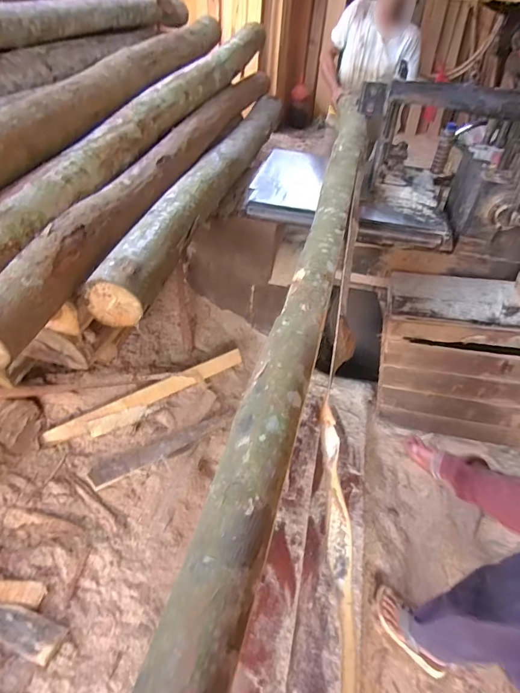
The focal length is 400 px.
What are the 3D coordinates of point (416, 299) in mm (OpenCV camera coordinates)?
(586, -175, 1515)

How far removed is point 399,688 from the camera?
1.176m

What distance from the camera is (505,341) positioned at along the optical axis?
4.670ft

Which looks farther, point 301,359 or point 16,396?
point 16,396

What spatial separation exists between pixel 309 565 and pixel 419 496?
1.984 ft

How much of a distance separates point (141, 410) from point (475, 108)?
148.6cm

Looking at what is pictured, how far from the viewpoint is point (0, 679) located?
3.307 feet

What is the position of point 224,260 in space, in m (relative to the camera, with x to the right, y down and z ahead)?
(-0.161, -0.385, 1.814)

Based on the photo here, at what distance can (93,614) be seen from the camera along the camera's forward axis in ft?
3.791

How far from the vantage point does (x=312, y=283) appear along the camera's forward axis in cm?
101.4

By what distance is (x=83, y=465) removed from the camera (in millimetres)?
1404

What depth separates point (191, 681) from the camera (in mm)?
484

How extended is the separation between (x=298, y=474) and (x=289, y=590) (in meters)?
0.397

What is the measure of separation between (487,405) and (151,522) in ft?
4.444

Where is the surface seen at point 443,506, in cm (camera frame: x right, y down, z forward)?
(73.6, 64.2, 161.7)

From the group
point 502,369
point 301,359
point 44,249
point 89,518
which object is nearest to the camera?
point 301,359

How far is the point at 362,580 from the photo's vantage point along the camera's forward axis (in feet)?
4.303

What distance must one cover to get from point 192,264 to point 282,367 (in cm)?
116.7

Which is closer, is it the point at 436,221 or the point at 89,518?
the point at 89,518

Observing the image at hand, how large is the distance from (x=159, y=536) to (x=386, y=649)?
0.782m

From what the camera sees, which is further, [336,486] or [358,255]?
[358,255]

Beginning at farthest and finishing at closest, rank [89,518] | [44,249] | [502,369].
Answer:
[502,369]
[89,518]
[44,249]

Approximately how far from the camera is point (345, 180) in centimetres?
143.3
